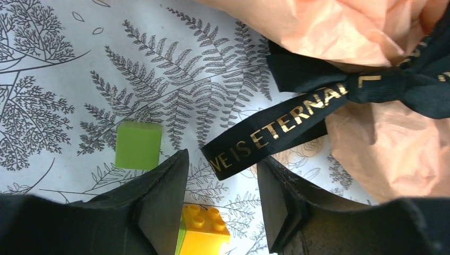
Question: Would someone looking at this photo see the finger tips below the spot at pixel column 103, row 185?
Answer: no

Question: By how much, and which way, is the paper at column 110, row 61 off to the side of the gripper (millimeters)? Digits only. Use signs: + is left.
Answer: 71

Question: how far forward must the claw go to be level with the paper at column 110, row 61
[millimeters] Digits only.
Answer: 43

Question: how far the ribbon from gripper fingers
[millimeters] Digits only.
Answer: 47

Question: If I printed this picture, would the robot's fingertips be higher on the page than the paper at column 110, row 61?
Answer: no

